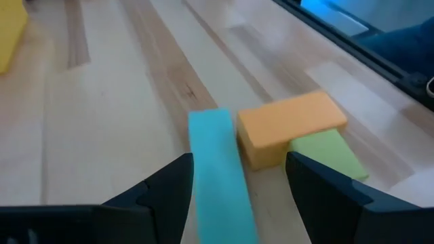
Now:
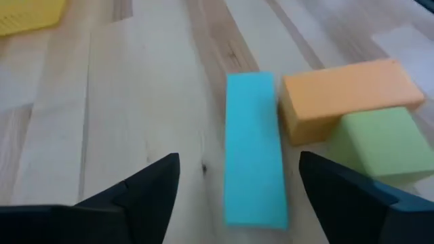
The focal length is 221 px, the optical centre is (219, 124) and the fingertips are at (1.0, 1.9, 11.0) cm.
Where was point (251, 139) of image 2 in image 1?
[217, 170]
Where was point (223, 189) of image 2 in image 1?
[194, 221]
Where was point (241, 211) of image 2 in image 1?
[214, 240]
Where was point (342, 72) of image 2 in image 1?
[287, 105]
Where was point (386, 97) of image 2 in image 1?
[321, 122]
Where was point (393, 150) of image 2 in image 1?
[332, 165]
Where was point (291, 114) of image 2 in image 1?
[249, 144]
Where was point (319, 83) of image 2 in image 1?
[269, 115]
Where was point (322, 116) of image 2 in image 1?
[274, 143]
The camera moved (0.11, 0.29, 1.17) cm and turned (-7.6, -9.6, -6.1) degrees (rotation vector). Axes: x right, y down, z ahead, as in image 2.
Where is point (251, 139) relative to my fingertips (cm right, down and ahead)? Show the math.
Same point in image 1: (217, 170)
Lens distortion: small
With the camera's turn undone = (217, 170) rotated by (7.6, 9.6, 6.1) degrees = (251, 142)
Disparity in y = 142 − 139 = 3 px, too small to triangulate
Depth ≈ 11.8 cm
Right of the camera = (x − centre x) × depth / focal length = (251 − 219) × 11.8 / 221 = 1.7 cm
Down from the camera = (y − centre y) × depth / focal length = (139 − 124) × 11.8 / 221 = 0.8 cm
From the fingertips = (right, down, depth) − fingertips = (1.7, 0.8, 11.8) − (1.0, 1.9, 11.0) = (0.7, -1.1, 0.8) cm
Between the fingers? maybe
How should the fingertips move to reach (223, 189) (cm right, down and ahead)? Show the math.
Same point in image 1: (194, 221)
Lens distortion: small
With the camera's turn undone = (194, 221) rotated by (7.6, 9.6, 6.1) degrees = (223, 186)
Disparity in y = 186 − 189 = -3 px, too small to triangulate
Depth ≈ 12.1 cm
Right of the camera = (x − centre x) × depth / focal length = (223 − 219) × 12.1 / 221 = 0.2 cm
Down from the camera = (y − centre y) × depth / focal length = (189 − 124) × 12.1 / 221 = 3.6 cm
From the fingertips = (right, down, depth) − fingertips = (0.2, 3.6, 12.1) − (1.0, 1.9, 11.0) = (-0.8, 1.7, 1.1) cm
Between the fingers? no
